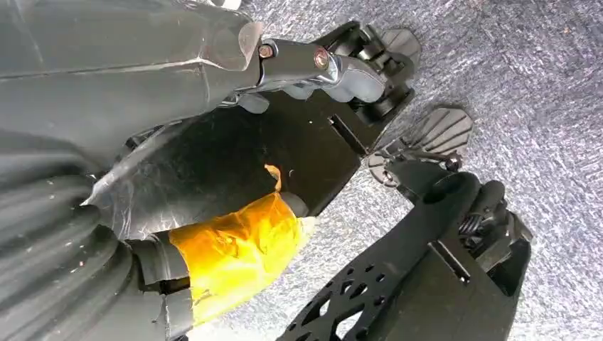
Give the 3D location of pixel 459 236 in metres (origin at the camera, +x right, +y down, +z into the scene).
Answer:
(0.087, 0.035, 0.169)

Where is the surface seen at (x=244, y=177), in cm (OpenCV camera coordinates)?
(-2.3, 0.2, 12.9)

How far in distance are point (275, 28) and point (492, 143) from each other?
287 mm

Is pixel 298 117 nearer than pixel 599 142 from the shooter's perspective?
Yes

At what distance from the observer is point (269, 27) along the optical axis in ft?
1.260

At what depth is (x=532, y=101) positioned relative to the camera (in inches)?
12.23

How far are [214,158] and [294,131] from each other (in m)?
0.037

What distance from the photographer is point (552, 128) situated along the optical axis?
30.8cm

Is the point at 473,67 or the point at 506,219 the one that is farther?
the point at 473,67

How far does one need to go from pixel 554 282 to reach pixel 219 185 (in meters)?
0.407

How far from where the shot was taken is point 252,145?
0.133 meters

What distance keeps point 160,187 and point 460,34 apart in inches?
13.29

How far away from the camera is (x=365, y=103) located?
172 mm

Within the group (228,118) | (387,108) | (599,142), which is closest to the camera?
(228,118)

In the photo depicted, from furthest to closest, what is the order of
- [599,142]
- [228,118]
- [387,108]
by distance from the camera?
[599,142], [387,108], [228,118]

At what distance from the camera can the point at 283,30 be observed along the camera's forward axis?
14.98 inches

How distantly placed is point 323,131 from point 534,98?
28.4 cm

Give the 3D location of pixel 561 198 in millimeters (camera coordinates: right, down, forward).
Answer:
(273, 27, 319)

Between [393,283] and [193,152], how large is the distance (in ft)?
0.362

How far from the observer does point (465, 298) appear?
5.77 inches

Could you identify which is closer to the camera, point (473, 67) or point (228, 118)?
point (228, 118)

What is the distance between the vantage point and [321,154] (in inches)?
5.61

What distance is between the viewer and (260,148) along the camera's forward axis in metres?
0.133
